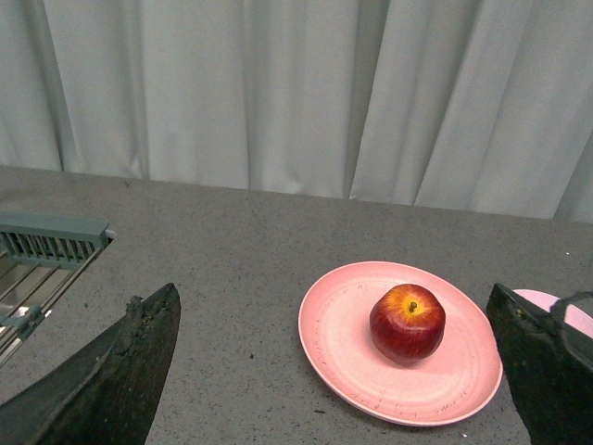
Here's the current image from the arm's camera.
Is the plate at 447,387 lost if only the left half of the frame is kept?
yes

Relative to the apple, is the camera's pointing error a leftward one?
yes

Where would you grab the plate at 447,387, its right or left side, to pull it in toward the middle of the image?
left

